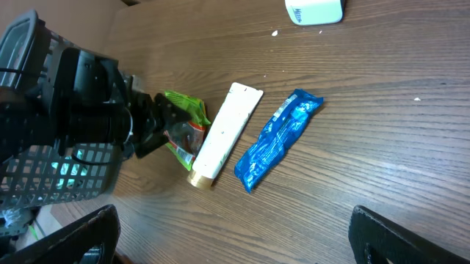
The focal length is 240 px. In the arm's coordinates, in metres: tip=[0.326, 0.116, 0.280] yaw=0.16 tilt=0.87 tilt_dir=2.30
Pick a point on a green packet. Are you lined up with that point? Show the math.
Green packet: at (185, 135)
Spot straight below the gripper: (346, 204)
Offset right in the image ≈ -0.286 m
Offset up in the image ≈ 0.131 m
Image right, in the arm's axes = (cos(yaw), sin(yaw)) = (cos(0.16), sin(0.16)) = (0.987, 0.159)
Image up, in the arm's axes = (-sin(yaw), cos(yaw)) = (-0.159, 0.987)
Move = offset right * image right + offset up * image up = -0.286 * (0.987, 0.159) + 0.131 * (-0.159, 0.987) = (-0.303, 0.084) m
Goal = tip + move = (0.326, 0.116) + (-0.303, 0.084) = (0.023, 0.200) m
Distance to move = sqrt((-0.303)^2 + 0.084^2) = 0.314 m
Lined up (within 0.02 m)? 0.314 >= 0.02, so no
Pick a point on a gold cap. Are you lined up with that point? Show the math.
Gold cap: at (198, 180)
Spot straight below the gripper: (346, 204)
Offset right in the image ≈ -0.242 m
Offset up in the image ≈ 0.039 m
Image right, in the arm's axes = (cos(yaw), sin(yaw)) = (cos(0.16), sin(0.16)) = (0.987, 0.159)
Image up, in the arm's axes = (-sin(yaw), cos(yaw)) = (-0.159, 0.987)
Move = offset right * image right + offset up * image up = -0.242 * (0.987, 0.159) + 0.039 * (-0.159, 0.987) = (-0.245, 0.000) m
Goal = tip + move = (0.326, 0.116) + (-0.245, 0.000) = (0.081, 0.116) m
Distance to move = sqrt((-0.245)^2 + 0.000^2) = 0.245 m
Lined up (within 0.02 m)? 0.245 >= 0.02, so no
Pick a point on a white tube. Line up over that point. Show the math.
White tube: at (244, 96)
Spot straight below the gripper: (346, 204)
Offset right in the image ≈ -0.158 m
Offset up in the image ≈ 0.196 m
Image right, in the arm's axes = (cos(yaw), sin(yaw)) = (cos(0.16), sin(0.16)) = (0.987, 0.159)
Image up, in the arm's axes = (-sin(yaw), cos(yaw)) = (-0.159, 0.987)
Move = offset right * image right + offset up * image up = -0.158 * (0.987, 0.159) + 0.196 * (-0.159, 0.987) = (-0.187, 0.168) m
Goal = tip + move = (0.326, 0.116) + (-0.187, 0.168) = (0.139, 0.284) m
Distance to move = sqrt((-0.187)^2 + 0.168^2) = 0.251 m
Already lined up (within 0.02 m)? 0.251 >= 0.02, so no
